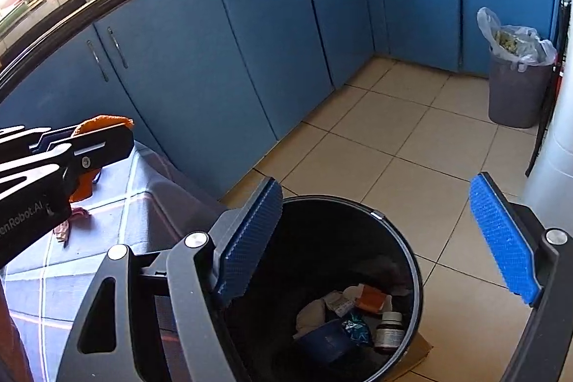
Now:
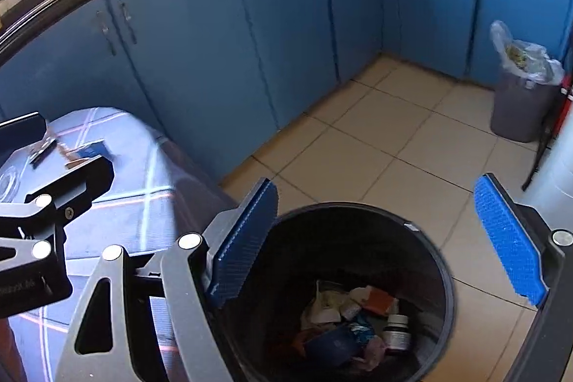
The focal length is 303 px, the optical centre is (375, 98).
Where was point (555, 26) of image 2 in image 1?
[543, 6]
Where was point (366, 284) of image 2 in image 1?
[358, 282]
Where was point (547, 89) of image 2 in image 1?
[540, 70]
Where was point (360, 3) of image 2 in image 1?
[346, 8]
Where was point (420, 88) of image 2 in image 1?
[415, 85]
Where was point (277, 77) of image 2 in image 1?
[269, 88]
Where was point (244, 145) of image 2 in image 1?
[244, 158]
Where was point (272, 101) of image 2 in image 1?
[268, 112]
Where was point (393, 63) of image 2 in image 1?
[388, 64]
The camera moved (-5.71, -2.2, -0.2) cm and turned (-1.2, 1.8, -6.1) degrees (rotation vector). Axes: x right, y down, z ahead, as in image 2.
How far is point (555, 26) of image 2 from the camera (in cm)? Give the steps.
Same point in image 1: (543, 6)
Lens distortion: too large to triangulate
Depth ≈ 97.7 cm
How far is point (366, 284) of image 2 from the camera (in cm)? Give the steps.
Same point in image 1: (358, 282)
Lens distortion: too large to triangulate
Depth ≈ 42.6 cm
